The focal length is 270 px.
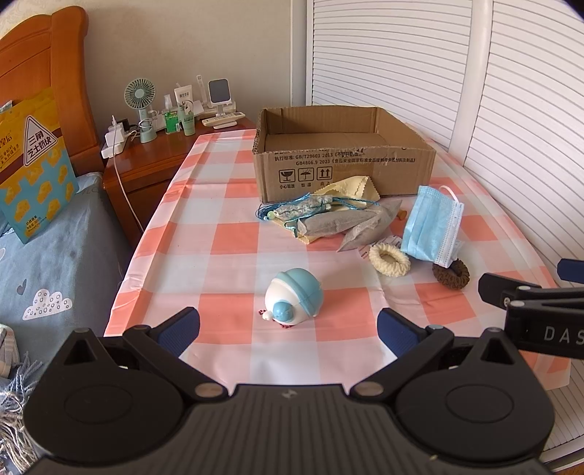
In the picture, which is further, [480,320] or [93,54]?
[93,54]

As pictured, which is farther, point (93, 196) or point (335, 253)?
point (93, 196)

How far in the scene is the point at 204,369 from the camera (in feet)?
0.662

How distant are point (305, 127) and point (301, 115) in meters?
0.029

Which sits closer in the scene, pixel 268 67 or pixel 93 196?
pixel 93 196

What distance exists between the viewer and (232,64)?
879mm

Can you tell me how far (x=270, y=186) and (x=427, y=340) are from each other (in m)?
0.299

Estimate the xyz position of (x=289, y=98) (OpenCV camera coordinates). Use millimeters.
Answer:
(-5, -645, 1083)

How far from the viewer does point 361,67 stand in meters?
0.724

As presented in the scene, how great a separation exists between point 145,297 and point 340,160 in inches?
11.04

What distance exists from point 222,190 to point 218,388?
36.8cm

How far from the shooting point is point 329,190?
339 millimetres

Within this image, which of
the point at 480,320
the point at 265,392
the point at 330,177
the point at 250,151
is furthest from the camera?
the point at 250,151

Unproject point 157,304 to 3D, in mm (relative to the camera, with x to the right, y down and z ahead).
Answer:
(-136, 61, 251)

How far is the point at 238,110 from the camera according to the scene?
3.364 feet

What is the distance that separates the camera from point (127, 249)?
706 mm

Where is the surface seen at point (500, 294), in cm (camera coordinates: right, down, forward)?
(12.1, 2.8, 12.0)

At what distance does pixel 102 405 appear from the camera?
0.044m

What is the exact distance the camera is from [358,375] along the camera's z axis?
0.198m

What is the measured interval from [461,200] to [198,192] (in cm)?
42.0

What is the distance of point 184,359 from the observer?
0.207 meters

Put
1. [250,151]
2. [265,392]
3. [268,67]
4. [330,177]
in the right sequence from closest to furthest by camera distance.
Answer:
[265,392] < [330,177] < [250,151] < [268,67]

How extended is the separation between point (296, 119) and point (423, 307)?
44.0 cm
